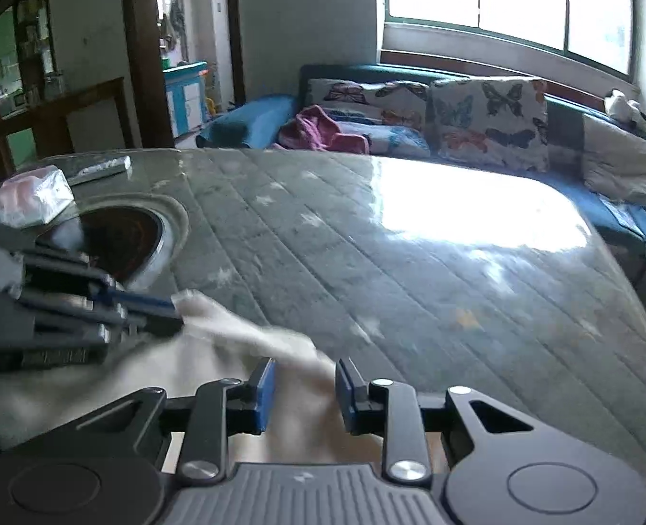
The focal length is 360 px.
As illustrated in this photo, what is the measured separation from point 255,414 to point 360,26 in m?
2.020

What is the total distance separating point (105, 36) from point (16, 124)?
0.877m

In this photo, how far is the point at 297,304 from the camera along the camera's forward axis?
26.5 centimetres

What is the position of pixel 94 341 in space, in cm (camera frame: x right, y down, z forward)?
(-10.8, 3.7, 14.1)

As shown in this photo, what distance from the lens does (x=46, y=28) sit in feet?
6.128

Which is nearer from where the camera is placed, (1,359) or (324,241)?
(1,359)

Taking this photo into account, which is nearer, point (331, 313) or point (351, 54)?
point (331, 313)

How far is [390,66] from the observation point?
1.695 m

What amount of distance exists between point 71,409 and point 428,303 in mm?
255

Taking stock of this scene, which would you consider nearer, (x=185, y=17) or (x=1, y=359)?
(x=1, y=359)

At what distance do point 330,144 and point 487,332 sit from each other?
1.277 m

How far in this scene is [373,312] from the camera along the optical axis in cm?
25.8

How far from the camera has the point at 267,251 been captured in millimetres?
322

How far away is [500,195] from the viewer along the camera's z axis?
430mm

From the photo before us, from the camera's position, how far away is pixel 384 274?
294mm

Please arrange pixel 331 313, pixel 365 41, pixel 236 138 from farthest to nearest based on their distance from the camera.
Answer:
pixel 365 41
pixel 236 138
pixel 331 313

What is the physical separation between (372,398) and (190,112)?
3621 mm

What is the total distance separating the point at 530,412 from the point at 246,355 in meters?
0.175

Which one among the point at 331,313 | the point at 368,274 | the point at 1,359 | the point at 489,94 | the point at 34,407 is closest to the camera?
the point at 1,359

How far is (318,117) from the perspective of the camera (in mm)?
1515

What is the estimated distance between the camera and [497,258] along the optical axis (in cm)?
31.3

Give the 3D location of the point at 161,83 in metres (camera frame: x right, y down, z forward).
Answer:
(-1.156, -1.330, 2.176)

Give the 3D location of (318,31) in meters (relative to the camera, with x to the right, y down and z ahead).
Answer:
(-0.004, -1.268, 1.656)
